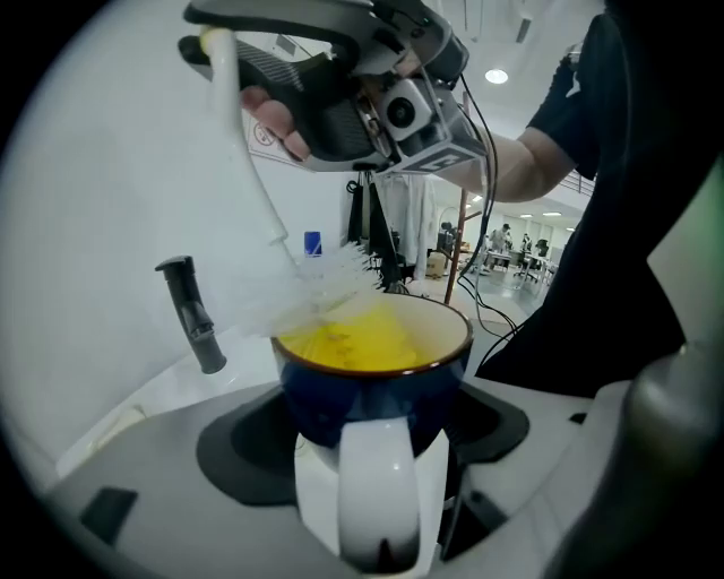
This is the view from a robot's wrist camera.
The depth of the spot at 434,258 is 2.790 metres.
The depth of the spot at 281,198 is 0.387 metres.
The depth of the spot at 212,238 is 0.254 metres.
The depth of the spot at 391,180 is 1.047 metres.
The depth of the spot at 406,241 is 1.160 metres.
